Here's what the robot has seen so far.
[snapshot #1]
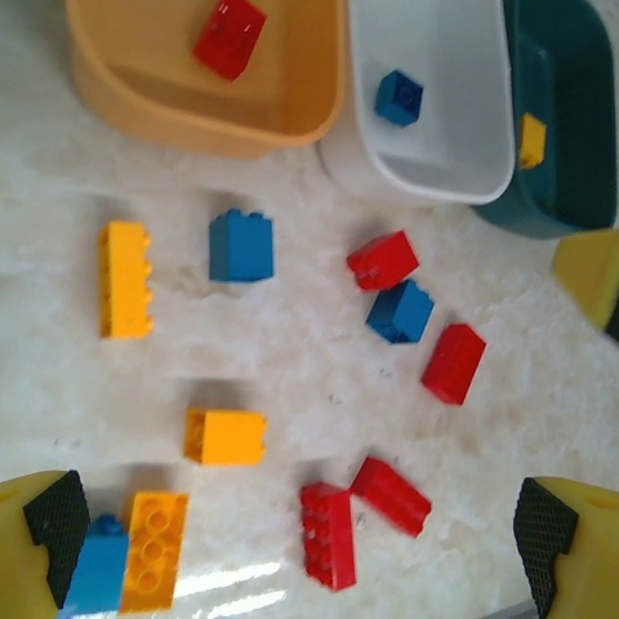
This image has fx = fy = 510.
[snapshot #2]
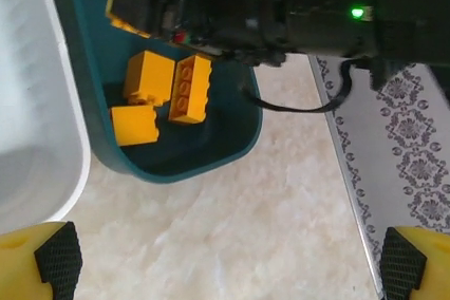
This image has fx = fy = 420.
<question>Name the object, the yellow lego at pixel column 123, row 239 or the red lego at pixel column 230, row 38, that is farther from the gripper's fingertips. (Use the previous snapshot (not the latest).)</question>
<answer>the red lego</answer>
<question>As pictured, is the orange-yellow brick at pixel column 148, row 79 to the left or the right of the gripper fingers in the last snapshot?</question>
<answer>left</answer>
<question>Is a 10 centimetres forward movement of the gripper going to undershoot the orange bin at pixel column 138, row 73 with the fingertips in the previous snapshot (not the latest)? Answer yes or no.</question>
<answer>yes</answer>
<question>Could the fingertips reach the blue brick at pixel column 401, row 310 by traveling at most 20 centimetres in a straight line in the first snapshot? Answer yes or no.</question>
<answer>no</answer>
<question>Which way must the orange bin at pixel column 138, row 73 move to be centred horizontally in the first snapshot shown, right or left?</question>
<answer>right</answer>
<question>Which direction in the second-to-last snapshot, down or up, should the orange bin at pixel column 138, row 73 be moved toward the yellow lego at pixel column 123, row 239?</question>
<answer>down</answer>
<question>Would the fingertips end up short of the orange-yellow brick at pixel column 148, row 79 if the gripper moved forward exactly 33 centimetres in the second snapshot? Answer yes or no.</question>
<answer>no</answer>
